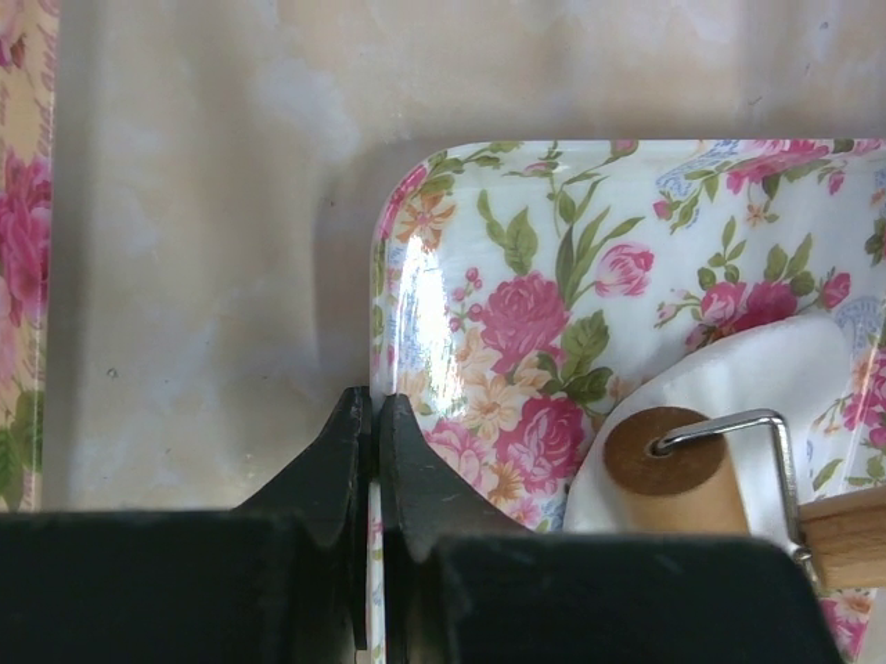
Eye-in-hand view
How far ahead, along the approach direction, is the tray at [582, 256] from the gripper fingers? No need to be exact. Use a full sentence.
The approach-axis offset between the TCP and the tray at [582, 256] is 4 cm.
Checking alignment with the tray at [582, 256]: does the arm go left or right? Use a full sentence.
From the hand's current position, the tray at [582, 256] is to the right.
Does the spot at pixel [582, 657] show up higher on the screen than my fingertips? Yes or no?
No.
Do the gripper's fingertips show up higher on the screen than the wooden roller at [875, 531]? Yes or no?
Yes.
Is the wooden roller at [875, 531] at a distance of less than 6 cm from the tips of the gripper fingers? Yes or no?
No.
